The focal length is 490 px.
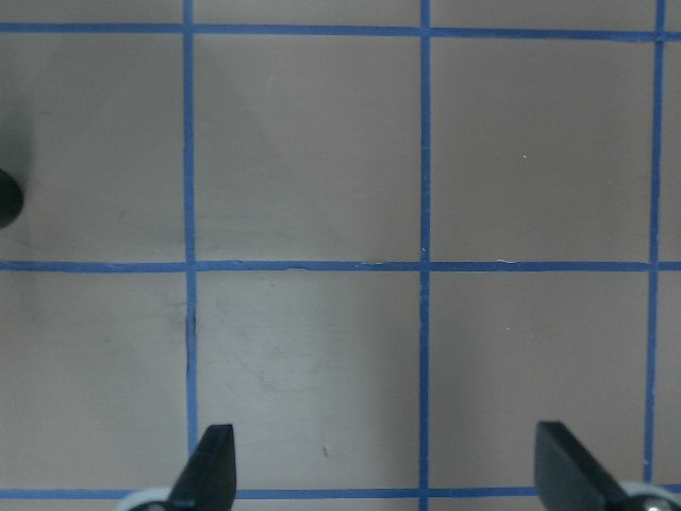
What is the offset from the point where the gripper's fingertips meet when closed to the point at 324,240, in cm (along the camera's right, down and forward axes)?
(-3.4, -7.3, 34.5)

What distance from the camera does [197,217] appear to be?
502mm

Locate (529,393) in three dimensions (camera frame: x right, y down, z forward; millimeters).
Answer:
(193, 145, 516)

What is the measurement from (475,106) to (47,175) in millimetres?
441

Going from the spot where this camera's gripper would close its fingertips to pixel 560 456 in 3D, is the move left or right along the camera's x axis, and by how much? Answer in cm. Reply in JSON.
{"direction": "right", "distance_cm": 4.4}

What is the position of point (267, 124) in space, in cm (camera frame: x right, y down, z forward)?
(-7.9, -13.3, 50.0)

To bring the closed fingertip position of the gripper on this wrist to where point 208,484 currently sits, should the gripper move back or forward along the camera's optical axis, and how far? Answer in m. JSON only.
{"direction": "back", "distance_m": 0.043}

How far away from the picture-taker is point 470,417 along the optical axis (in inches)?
20.28

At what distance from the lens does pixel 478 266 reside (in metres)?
0.510

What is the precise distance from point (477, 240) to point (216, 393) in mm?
313

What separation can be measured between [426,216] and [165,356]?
0.304 meters

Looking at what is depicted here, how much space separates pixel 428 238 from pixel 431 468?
24.1 centimetres

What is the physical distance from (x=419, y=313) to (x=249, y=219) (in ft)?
0.657

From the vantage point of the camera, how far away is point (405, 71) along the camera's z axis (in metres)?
0.502

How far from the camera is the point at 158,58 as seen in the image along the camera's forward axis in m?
0.495

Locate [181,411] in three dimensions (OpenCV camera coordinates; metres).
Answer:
(-0.169, 0.162, 0.508)

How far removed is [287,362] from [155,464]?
173 mm

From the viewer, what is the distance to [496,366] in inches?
20.24

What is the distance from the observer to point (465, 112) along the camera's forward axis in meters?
0.505

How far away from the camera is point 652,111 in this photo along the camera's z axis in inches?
20.05

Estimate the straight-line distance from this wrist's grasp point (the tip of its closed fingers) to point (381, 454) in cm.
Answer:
38.5

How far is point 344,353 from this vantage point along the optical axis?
51.0 centimetres
